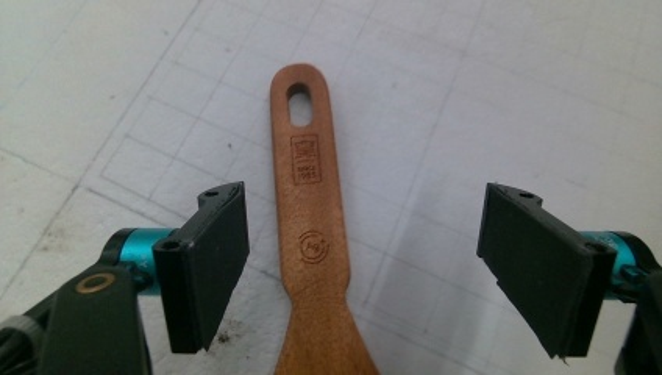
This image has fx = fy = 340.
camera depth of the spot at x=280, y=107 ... 13.9 cm
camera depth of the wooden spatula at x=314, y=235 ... 12.4 cm
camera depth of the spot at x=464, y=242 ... 13.1 cm
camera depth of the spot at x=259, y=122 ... 14.5 cm
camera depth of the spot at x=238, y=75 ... 15.1 cm
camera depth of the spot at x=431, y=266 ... 12.9 cm
